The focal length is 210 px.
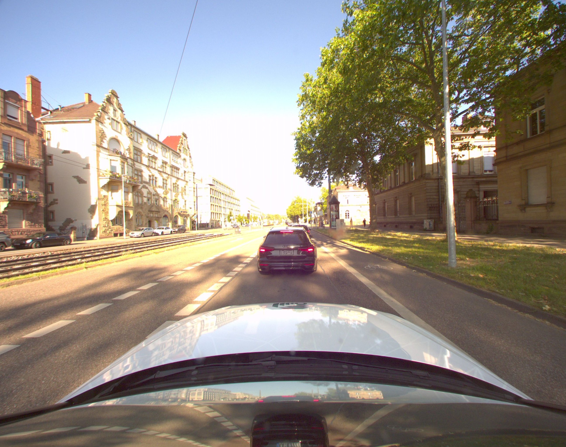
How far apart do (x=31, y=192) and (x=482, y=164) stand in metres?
44.8

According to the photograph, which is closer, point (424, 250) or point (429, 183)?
point (424, 250)

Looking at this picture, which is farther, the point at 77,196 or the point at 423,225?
the point at 77,196

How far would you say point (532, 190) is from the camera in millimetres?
12282

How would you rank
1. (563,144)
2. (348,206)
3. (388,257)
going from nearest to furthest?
(388,257) → (563,144) → (348,206)

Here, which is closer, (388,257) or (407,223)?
(388,257)

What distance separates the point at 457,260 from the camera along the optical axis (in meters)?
6.81

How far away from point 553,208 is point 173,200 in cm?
5402

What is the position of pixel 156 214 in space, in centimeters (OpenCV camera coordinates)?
(-2573, -163, 4183)

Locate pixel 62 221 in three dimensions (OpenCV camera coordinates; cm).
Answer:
(-3043, -5, 2865)

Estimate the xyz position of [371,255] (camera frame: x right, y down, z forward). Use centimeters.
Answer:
(389, 150, 977)

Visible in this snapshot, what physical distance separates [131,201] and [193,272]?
34.4 m

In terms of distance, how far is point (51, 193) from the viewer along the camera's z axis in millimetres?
28657

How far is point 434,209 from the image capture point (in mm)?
21389

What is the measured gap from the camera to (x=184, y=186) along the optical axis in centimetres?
5291

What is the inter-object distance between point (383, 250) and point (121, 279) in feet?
33.2

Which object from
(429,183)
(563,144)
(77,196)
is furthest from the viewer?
(77,196)

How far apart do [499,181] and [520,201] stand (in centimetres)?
190

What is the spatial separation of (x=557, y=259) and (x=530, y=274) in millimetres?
2355

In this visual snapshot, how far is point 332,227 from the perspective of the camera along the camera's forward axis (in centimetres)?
3110

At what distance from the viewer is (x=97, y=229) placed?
28572mm

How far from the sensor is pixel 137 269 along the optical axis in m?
7.21

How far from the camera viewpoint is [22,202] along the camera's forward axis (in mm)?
19976
